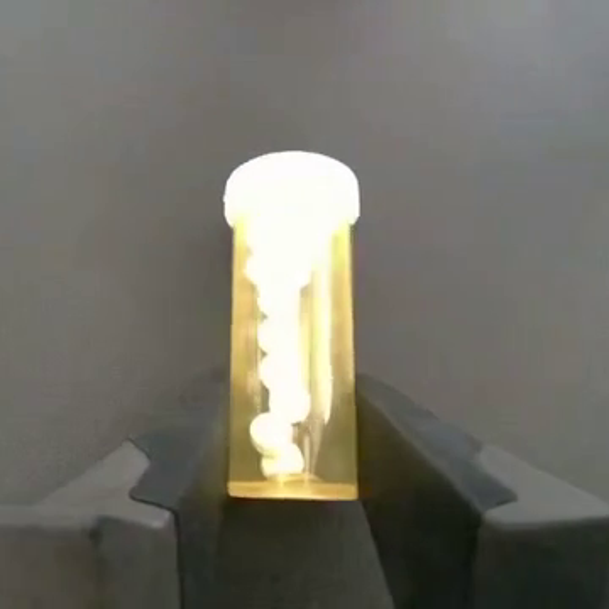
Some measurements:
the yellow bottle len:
6 cm
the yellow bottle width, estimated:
2 cm
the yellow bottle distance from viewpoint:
10 cm
